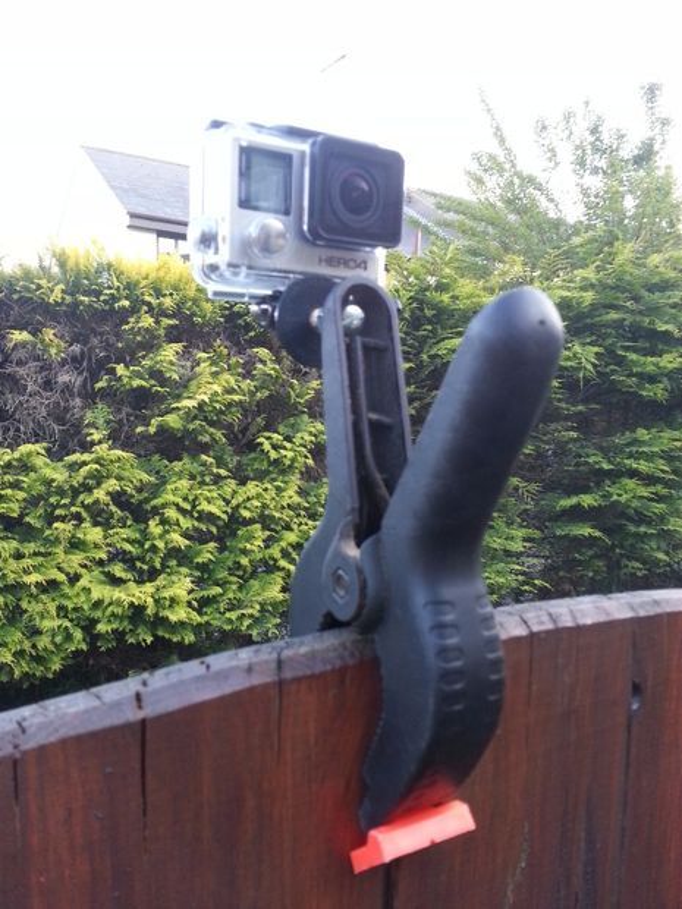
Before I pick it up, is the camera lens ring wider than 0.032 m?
No.
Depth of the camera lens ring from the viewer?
0.441 m.
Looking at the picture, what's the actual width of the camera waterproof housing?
0.070 m.
